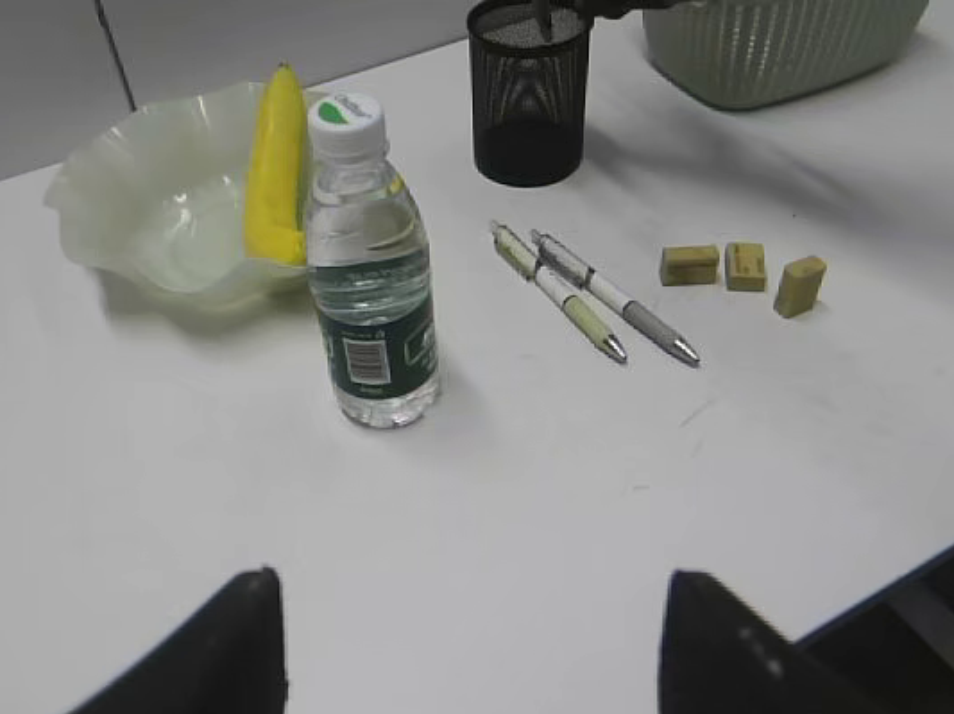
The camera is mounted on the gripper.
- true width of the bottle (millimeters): 54
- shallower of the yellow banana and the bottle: bottle
